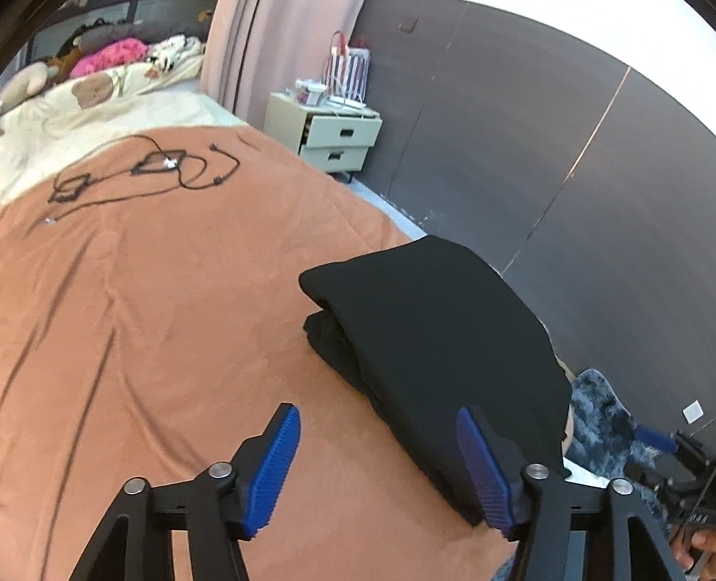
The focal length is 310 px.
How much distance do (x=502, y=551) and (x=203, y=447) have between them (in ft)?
1.019

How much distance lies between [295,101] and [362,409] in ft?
4.430

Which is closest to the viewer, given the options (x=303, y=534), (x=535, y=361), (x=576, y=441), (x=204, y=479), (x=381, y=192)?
(x=204, y=479)

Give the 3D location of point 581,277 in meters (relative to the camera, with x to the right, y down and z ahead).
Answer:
(0.806, -0.073, 0.927)

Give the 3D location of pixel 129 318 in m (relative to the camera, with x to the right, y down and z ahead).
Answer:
(-0.262, 0.022, 0.288)

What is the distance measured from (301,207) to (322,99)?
1.009 meters

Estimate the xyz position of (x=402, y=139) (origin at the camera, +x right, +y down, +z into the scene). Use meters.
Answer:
(0.202, -0.728, 1.364)

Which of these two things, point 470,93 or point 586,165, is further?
point 470,93

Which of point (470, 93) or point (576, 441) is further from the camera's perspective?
point (470, 93)

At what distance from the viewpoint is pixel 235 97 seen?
1.165 metres

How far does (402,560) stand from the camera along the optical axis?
0.191 m

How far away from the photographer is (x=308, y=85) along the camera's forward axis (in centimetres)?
114.6

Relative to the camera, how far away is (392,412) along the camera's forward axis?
240 mm

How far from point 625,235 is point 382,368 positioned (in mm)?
1049

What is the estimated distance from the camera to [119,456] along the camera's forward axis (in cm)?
18.3

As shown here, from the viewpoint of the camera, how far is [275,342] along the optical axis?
328mm

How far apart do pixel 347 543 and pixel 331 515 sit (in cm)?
2.8

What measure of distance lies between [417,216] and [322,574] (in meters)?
1.429

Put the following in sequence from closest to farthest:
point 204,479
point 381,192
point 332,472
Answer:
point 204,479, point 332,472, point 381,192

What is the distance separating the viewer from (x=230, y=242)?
1.369ft

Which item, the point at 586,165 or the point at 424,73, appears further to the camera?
the point at 424,73

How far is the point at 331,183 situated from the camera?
58.5cm

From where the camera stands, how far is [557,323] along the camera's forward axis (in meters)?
1.044
